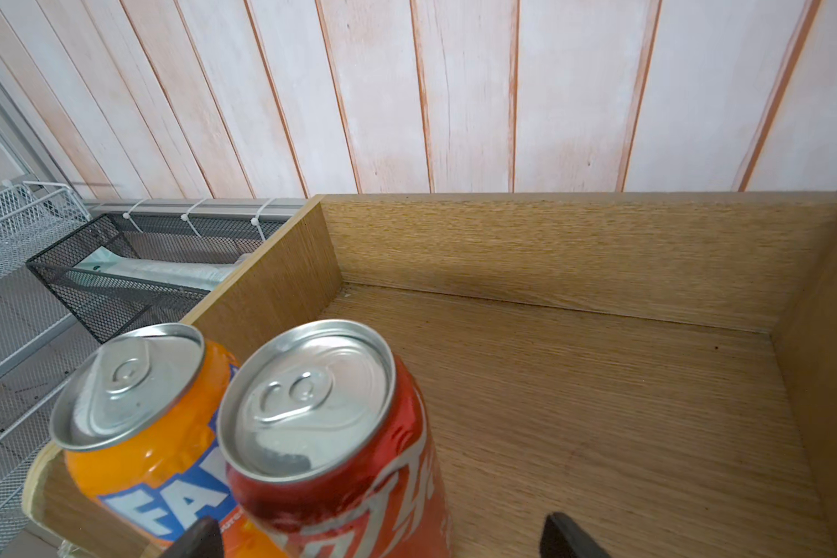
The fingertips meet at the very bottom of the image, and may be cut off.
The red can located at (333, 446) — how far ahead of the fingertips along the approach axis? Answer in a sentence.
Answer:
The axial distance from the jaws to the red can located at (333, 446) is 11 mm.
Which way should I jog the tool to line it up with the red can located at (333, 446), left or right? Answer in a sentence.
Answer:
To grasp the red can located at (333, 446), the jaws have to slide left.
